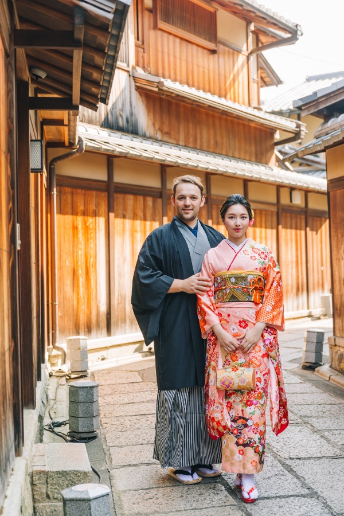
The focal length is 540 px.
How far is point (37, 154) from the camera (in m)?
5.37
